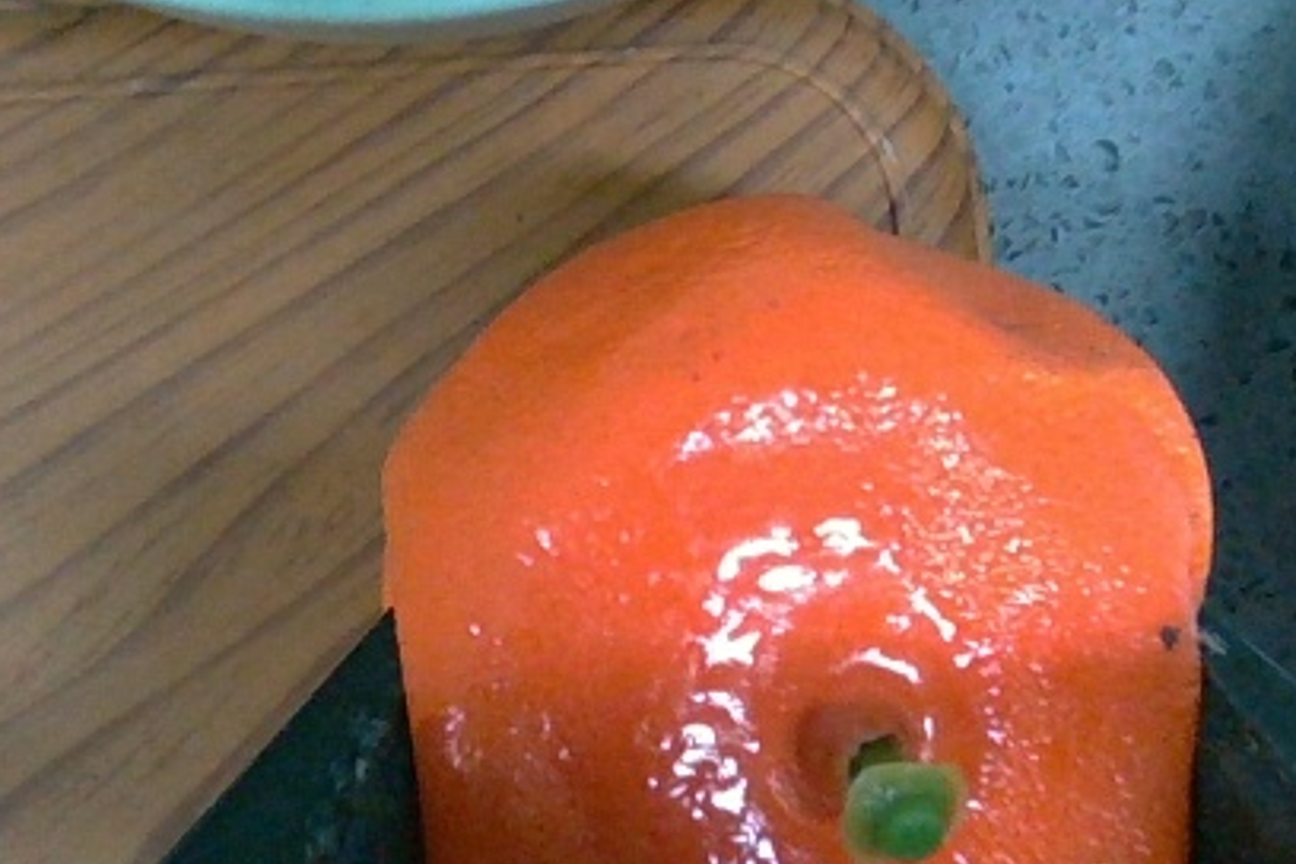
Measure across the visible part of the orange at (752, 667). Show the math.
True span ≈ 5.2 cm
Opposite edges: (408, 667), (1195, 667)
Span in pixels = 1195 - 408 = 787 px
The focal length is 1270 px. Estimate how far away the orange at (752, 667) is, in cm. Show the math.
Depth = focal length * true span / span in pixels = 1270 * 5.2 / 787 = 8.4 cm
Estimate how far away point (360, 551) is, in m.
0.14
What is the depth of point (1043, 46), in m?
0.16
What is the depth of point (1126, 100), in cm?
16.5
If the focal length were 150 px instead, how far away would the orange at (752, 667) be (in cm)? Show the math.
Depth = focal length * true span / span in pixels = 150 * 5.2 / 787 = 1.0 cm
